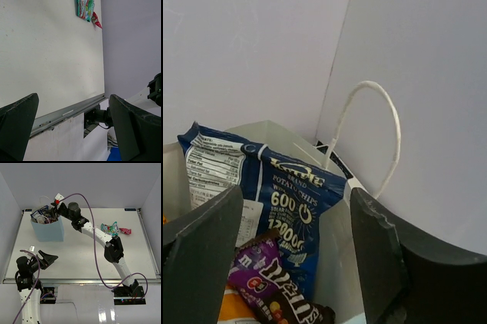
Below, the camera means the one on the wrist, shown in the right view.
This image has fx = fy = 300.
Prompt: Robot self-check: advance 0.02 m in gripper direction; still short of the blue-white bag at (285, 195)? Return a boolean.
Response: True

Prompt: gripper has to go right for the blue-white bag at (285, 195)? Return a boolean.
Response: False

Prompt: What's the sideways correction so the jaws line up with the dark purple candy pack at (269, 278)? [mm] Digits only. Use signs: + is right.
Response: -25

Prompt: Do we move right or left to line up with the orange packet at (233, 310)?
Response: left

